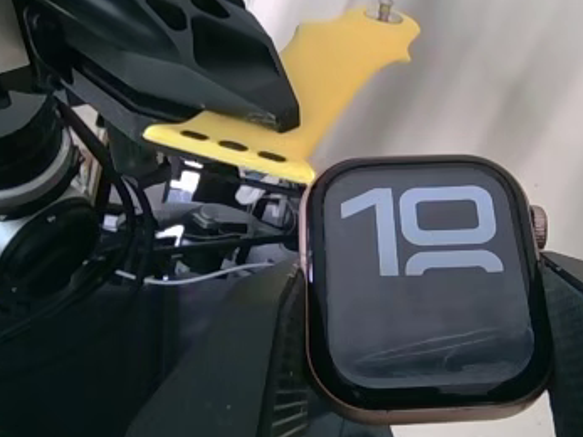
The distance from the camera to pixel column 241, row 306 comes out to 8.5 cm.
Along the camera's viewing axis, pixel column 88, row 278 is 36.6 cm out.
Pixel column 363, row 222 and pixel column 12, row 51 differ in depth, and the closer of them is pixel column 363, row 222.
Comparing pixel column 563, row 306 with pixel column 415, row 125, the object at greater depth is pixel column 415, row 125.
The distance from pixel column 88, row 278 to pixel column 241, row 306 is 30.0 cm.
Pixel column 83, row 93 appears at a camera distance of 14.4 cm.
